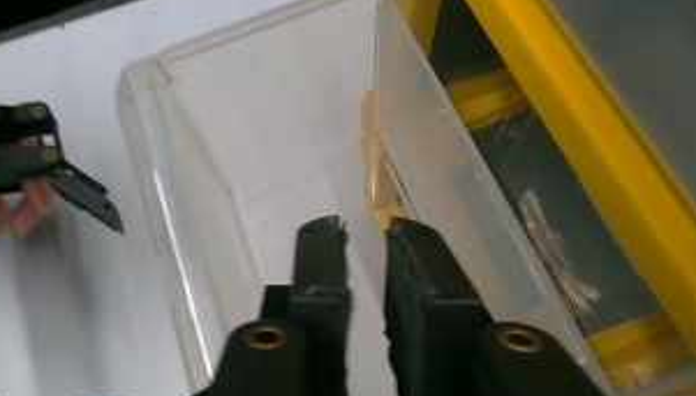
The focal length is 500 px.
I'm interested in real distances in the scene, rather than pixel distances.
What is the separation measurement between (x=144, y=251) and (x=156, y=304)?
37 mm

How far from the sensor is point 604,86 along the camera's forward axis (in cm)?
10.5

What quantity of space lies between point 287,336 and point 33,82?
15.39 inches

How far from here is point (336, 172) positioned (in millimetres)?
343

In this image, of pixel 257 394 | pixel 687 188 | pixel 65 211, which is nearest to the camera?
pixel 257 394

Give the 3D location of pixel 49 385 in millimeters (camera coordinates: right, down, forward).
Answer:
(-178, 112, 283)

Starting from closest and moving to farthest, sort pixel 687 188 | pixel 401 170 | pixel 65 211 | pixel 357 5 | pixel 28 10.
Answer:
1. pixel 687 188
2. pixel 357 5
3. pixel 401 170
4. pixel 65 211
5. pixel 28 10

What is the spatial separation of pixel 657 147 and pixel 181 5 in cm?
38.2

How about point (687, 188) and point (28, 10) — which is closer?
point (687, 188)

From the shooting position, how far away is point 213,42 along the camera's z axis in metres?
0.143

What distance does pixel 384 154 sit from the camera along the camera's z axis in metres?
0.236

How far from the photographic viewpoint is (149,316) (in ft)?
0.988

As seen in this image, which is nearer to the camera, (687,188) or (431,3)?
(687,188)

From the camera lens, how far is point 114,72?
37.2 centimetres

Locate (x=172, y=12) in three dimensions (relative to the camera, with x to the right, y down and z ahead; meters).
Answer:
(-0.140, -0.147, 0.395)

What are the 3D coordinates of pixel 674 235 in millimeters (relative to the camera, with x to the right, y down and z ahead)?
(59, 7, 95)

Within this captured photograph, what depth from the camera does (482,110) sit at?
0.712ft

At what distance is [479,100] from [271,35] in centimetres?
10.1

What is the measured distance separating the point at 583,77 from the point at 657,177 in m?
0.025

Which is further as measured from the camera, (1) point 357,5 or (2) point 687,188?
(1) point 357,5

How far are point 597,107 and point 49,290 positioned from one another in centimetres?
32.3

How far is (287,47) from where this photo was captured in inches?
6.35

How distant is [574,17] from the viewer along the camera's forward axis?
111 mm
